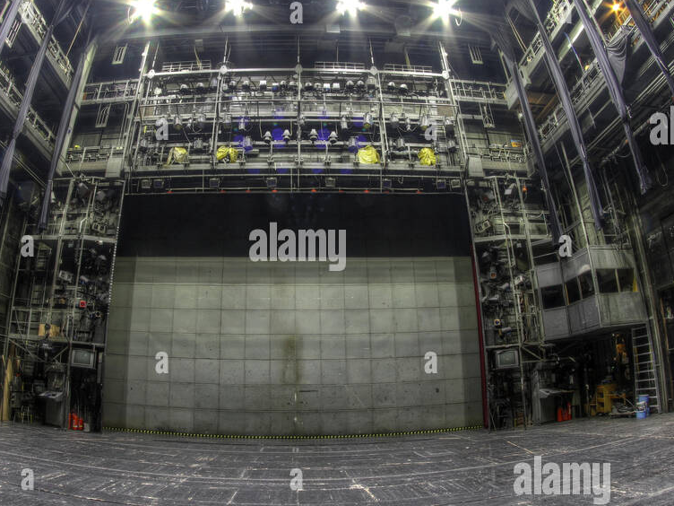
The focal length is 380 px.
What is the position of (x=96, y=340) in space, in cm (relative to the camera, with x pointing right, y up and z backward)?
(-847, -308, -1191)

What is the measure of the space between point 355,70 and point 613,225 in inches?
458

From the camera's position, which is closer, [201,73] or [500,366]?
[500,366]

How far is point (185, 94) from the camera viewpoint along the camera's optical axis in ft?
52.3

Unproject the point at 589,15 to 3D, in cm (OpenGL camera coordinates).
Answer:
(750, 712, -1345)

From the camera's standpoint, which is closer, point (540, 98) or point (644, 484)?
point (644, 484)

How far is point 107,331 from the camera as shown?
12.4 m

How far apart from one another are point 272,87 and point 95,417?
47.0ft

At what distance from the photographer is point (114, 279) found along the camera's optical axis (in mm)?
13994

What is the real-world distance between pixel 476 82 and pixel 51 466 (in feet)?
66.3

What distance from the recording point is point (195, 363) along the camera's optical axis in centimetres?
1365

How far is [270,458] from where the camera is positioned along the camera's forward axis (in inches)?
295

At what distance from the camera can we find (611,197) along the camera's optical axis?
608 inches

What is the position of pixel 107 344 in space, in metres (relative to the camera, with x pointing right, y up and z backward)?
(-8.90, -3.56, -13.13)

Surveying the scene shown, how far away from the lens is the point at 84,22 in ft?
51.3

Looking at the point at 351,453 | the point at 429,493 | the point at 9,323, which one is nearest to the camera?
the point at 429,493

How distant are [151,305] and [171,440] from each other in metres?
5.63

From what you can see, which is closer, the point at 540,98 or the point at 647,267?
the point at 647,267

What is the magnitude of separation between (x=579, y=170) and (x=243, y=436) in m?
16.5

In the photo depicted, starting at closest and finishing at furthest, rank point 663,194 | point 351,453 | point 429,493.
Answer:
1. point 429,493
2. point 351,453
3. point 663,194

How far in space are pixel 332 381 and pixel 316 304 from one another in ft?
9.97

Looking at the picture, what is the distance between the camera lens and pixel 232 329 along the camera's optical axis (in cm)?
1419

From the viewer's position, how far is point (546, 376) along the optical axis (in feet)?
44.7
